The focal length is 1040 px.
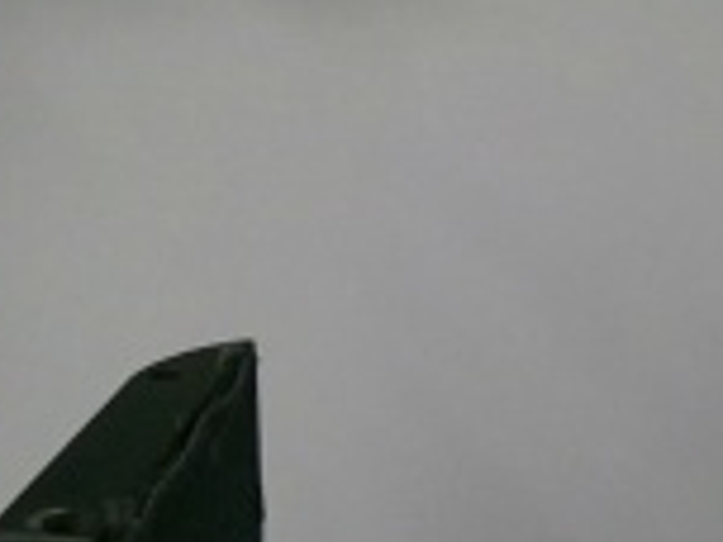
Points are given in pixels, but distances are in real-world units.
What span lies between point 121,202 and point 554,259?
11.2 cm

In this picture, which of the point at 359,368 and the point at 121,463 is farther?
the point at 359,368

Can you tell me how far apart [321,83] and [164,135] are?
44mm

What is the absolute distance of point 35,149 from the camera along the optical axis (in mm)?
292

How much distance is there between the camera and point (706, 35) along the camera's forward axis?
27.4 cm

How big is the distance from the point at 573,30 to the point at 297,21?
3.16 inches

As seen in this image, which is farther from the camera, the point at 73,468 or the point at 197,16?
the point at 197,16

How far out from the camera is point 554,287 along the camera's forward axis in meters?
0.228

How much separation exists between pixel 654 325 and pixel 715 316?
0.044ft

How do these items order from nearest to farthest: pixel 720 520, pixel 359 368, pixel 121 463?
pixel 121 463
pixel 720 520
pixel 359 368

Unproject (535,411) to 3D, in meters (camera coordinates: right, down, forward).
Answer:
(0.036, 0.029, 0.208)

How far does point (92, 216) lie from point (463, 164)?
0.310 feet

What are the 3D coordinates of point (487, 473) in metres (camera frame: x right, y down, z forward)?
(0.025, 0.040, 0.201)

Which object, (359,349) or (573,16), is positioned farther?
(573,16)

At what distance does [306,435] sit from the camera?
215 millimetres

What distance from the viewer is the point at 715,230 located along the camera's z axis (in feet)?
0.754

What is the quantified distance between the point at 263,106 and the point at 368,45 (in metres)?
0.035

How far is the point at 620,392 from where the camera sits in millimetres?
207

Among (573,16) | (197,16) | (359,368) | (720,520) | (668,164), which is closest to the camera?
(720,520)

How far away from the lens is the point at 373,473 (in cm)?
20.6

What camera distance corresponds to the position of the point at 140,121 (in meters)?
0.292

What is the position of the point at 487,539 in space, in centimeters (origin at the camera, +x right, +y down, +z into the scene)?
(2.4, 5.1, 19.2)

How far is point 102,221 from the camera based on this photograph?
0.269 meters
